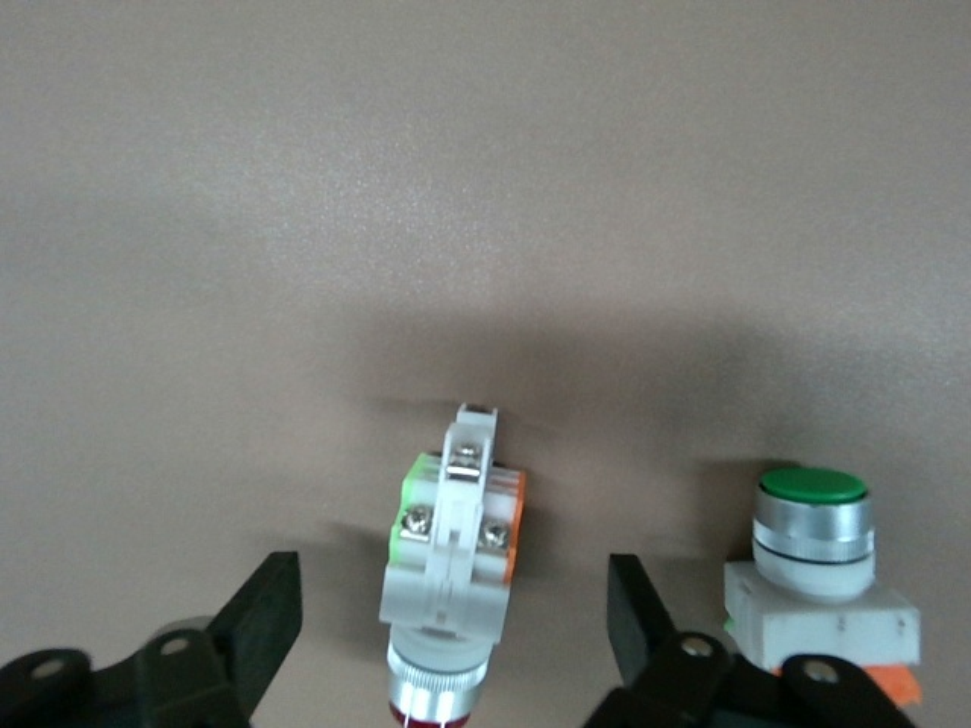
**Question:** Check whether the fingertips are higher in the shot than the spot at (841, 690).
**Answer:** Yes.

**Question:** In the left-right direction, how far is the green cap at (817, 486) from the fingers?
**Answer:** 9.5 centimetres right.

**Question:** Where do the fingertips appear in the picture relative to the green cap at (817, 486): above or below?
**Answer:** Below.

